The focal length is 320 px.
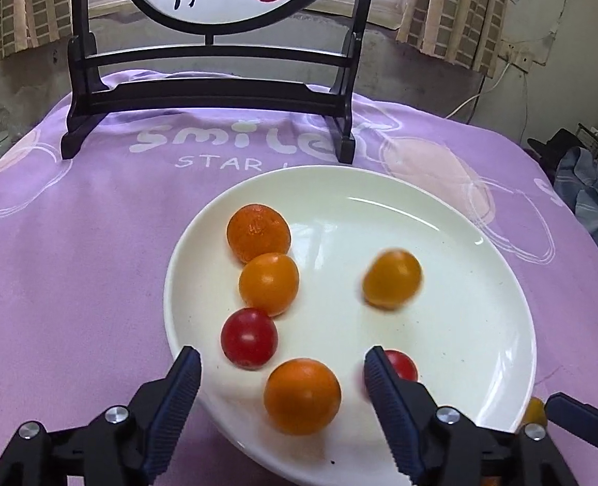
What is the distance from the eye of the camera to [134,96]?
0.340 metres

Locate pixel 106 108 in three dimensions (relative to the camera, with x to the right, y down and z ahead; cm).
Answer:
(-25.0, -18.6, 34.1)

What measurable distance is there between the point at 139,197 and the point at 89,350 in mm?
143

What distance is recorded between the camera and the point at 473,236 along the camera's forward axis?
9.78 inches

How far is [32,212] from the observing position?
21.9 centimetres

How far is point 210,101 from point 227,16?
113mm

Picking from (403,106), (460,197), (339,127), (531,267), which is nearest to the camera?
(531,267)

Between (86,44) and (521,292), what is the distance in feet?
1.740

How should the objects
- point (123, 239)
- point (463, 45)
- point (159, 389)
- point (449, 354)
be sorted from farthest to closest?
point (463, 45) → point (123, 239) → point (449, 354) → point (159, 389)

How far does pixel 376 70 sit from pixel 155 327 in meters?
1.022

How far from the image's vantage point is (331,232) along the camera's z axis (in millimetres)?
253

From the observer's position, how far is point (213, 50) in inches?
12.40

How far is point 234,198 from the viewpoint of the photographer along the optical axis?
233mm

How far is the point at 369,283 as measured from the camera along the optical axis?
204mm

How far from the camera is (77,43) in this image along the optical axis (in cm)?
25.9

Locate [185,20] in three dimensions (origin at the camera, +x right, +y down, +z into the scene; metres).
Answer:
(-0.128, -0.269, 0.293)

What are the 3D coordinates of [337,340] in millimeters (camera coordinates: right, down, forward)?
(24, 60, 189)

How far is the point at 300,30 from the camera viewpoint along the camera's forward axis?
2.665 ft

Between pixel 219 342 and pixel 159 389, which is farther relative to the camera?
pixel 219 342

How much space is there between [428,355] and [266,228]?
13.5 centimetres

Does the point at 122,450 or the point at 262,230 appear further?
the point at 262,230

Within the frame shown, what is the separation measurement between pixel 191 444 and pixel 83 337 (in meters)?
0.096

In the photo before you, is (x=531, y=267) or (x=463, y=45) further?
(x=463, y=45)
